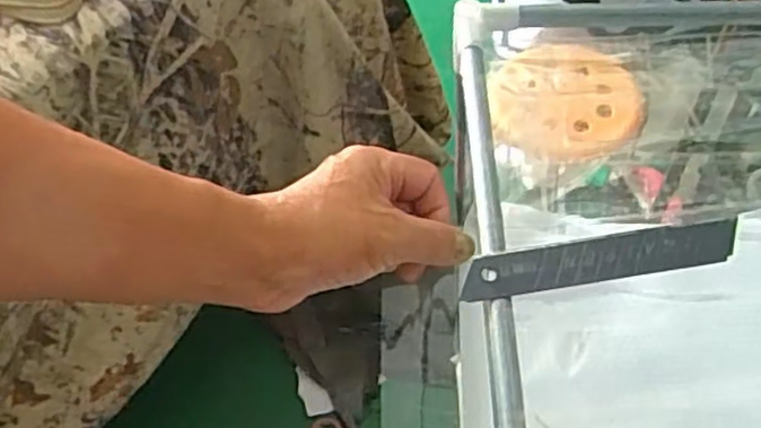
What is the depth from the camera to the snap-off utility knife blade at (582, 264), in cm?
26.3
